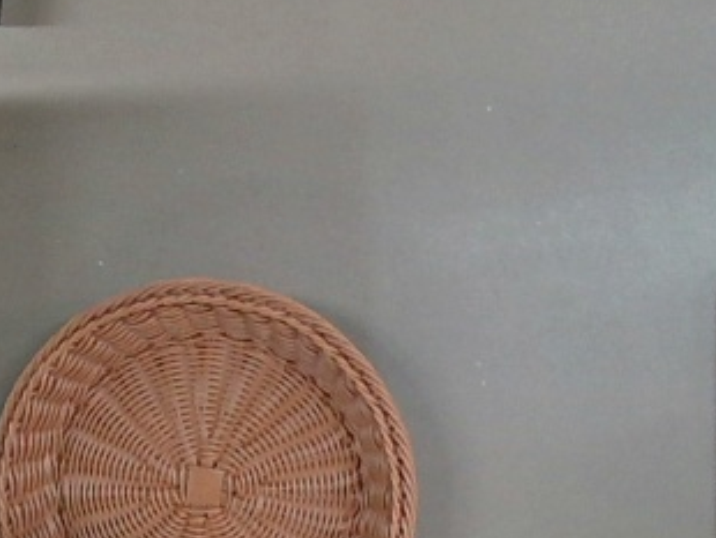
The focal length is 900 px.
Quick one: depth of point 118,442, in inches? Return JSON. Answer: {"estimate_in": 24.6}
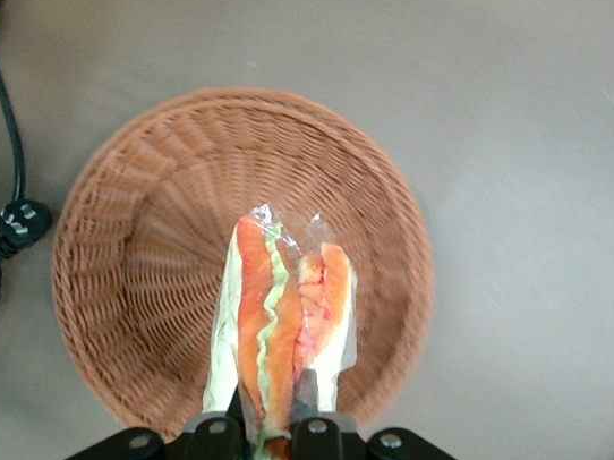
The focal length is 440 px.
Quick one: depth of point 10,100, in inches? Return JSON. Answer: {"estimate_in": 15.3}
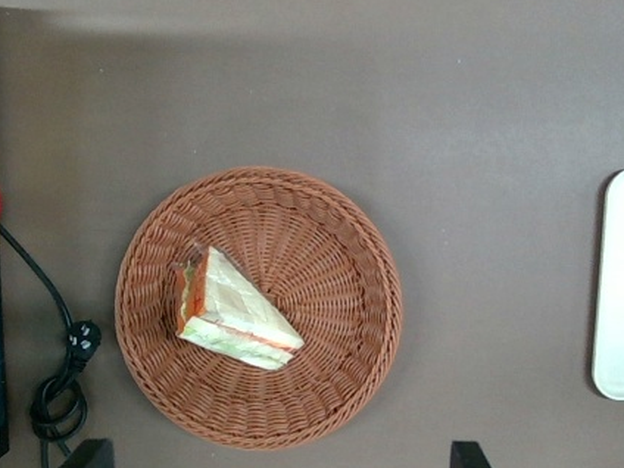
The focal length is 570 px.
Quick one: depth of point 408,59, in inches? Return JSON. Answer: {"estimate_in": 24.4}
